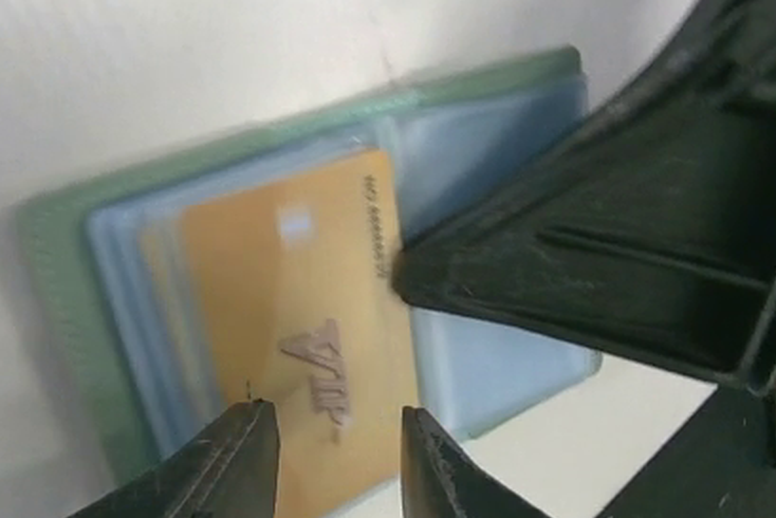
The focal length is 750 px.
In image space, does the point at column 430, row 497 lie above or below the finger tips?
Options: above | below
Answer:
below
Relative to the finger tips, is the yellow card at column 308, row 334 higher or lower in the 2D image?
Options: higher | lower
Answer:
higher
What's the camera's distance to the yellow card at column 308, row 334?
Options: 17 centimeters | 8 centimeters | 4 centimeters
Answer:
17 centimeters
